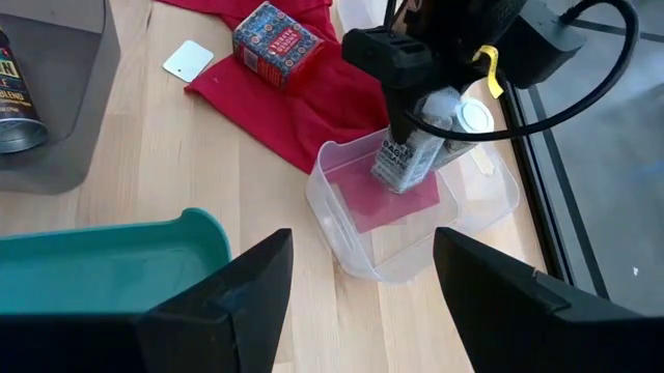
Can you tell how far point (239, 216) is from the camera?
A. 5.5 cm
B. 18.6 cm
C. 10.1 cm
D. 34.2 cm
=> D.
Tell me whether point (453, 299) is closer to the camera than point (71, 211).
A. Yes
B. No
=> A.
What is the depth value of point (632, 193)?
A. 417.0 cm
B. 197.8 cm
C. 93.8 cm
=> B.
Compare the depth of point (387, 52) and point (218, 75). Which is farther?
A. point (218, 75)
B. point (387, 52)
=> A.
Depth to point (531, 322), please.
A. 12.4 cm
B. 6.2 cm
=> B.
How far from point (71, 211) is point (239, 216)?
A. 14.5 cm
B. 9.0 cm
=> A.
